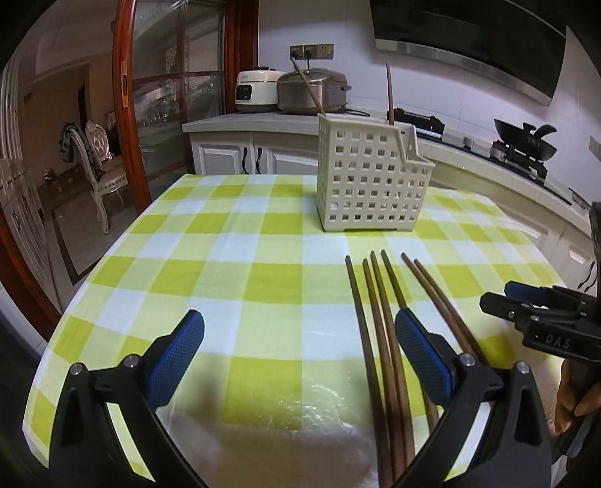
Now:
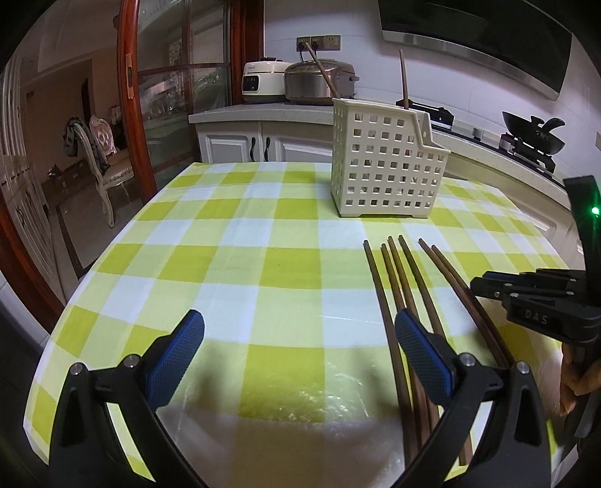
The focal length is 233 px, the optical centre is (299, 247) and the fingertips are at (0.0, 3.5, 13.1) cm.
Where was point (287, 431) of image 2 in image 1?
[267, 437]
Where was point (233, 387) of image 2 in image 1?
[218, 395]
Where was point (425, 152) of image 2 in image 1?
[408, 166]
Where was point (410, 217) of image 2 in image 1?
[394, 231]
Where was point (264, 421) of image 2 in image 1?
[245, 427]
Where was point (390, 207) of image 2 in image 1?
[374, 221]
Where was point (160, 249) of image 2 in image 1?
[152, 262]
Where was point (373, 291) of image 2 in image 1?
[352, 306]
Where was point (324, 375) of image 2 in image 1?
[301, 387]
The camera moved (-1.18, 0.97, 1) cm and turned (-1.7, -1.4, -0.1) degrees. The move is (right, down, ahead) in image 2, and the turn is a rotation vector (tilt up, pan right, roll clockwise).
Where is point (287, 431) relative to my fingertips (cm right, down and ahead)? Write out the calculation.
In image 1: (267, 437)
Lens distortion: too large to triangulate
Depth ≈ 11.1 cm
Right of the camera ≈ -0.8 cm
Down from the camera ≈ 11.5 cm
From the fingertips = (right, down, depth) − fingertips = (-0.8, 11.5, 11.1) − (0.0, 3.5, 13.1) = (-0.8, 8.0, -2.0) cm
Would closing now pinch that exact spot? no
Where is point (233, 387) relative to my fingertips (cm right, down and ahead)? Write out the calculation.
In image 1: (218, 395)
Lens distortion: too large to triangulate
Depth ≈ 13.4 cm
Right of the camera ≈ -4.5 cm
Down from the camera ≈ 9.7 cm
From the fingertips = (right, down, depth) − fingertips = (-4.5, 9.7, 13.4) − (0.0, 3.5, 13.1) = (-4.5, 6.2, 0.3) cm
Would closing now pinch that exact spot? no
